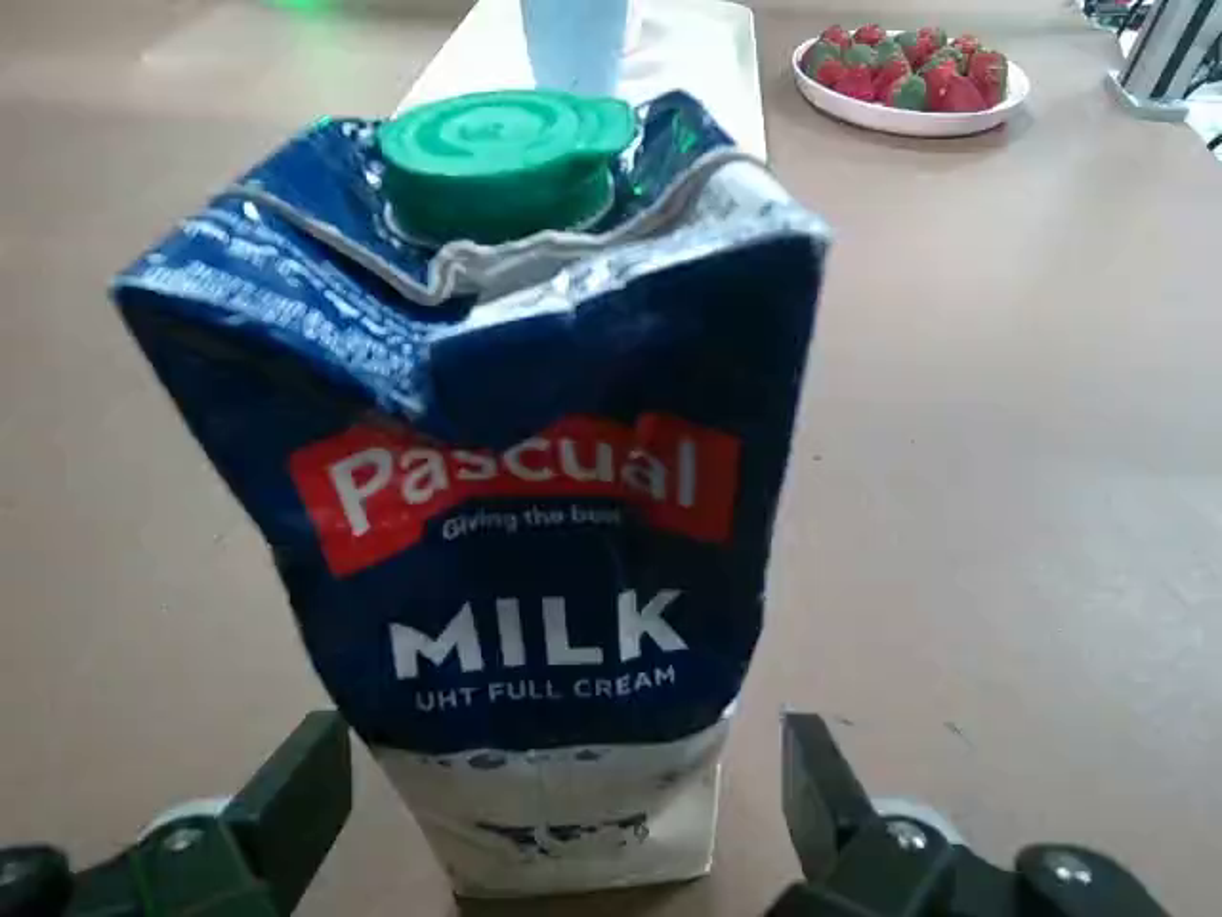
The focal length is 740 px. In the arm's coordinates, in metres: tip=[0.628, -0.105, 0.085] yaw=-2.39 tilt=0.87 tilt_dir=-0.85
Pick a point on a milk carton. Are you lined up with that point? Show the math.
Milk carton: at (526, 497)
Going straight down, the gripper lands at: (573, 720)
Offset right in the image: about -0.005 m
Offset up in the image: about -0.005 m, ignoring height (the point only appears above the landing spot because of the viewpoint)
Image right, in the arm's axes = (cos(yaw), sin(yaw)) = (cos(-2.39), sin(-2.39)) = (-0.731, -0.683)
Image up, in the arm's axes = (-sin(yaw), cos(yaw)) = (0.683, -0.731)
Move = offset right * image right + offset up * image up = -0.005 * (-0.731, -0.683) + (-0.005) * (0.683, -0.731) = (0.000, 0.007) m
New position = tip + move = (0.628, -0.105) + (0.000, 0.007) = (0.628, -0.098) m
Distance to move = sqrt(0.000^2 + 0.007^2) = 0.007 m
Lined up (within 0.02 m)? 0.007 < 0.02, so yes
